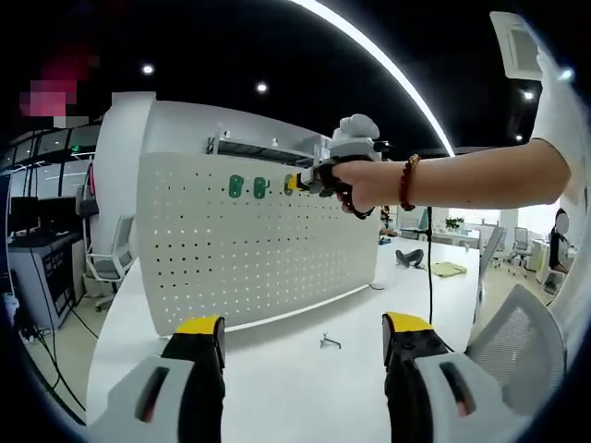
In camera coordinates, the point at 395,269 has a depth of 89.5 cm.
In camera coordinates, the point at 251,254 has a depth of 39.8 cm.
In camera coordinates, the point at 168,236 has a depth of 29.3 cm.
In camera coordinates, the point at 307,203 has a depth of 46.9 cm.
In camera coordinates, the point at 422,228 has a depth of 198.3 cm.
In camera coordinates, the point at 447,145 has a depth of 306.9 cm.
